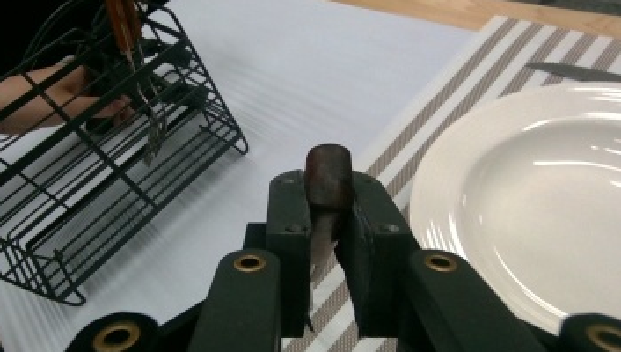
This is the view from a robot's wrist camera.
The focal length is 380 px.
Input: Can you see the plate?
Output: yes
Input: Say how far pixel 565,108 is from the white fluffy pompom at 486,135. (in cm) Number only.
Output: white fluffy pompom not visible
